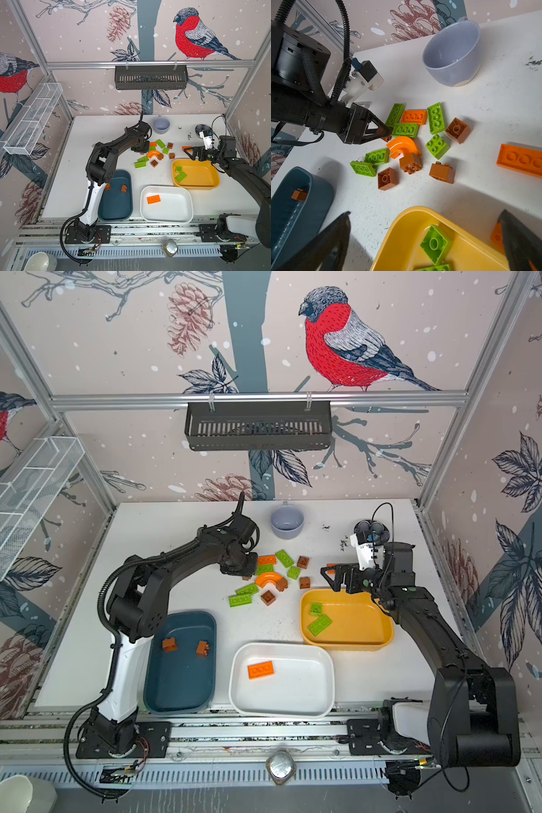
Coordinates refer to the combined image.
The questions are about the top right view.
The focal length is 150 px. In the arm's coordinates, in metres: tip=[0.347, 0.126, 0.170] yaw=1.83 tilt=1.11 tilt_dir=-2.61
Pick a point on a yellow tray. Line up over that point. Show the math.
Yellow tray: pixel (397, 236)
Where the gripper would land: (477, 229)
Gap right in the picture ~ -0.099 m
Gap up in the picture ~ -0.008 m
Picture right, in the arm's axes = (cos(yaw), sin(yaw)) = (cos(1.83), sin(1.83)) = (-0.256, 0.967)
Picture up, in the arm's axes = (-sin(yaw), cos(yaw)) = (-0.967, -0.256)
Move = gap right * picture right + gap up * picture up = -0.099 * (-0.256, 0.967) + (-0.008) * (-0.967, -0.256) = (0.033, -0.094) m
Goal = tip + move = (0.347, 0.126) + (0.033, -0.094) = (0.380, 0.032) m
Length of the move = sqrt(0.033**2 + (-0.094)**2) = 0.100 m
Lined up already (within 0.02 m)? 0.100 >= 0.02, so no
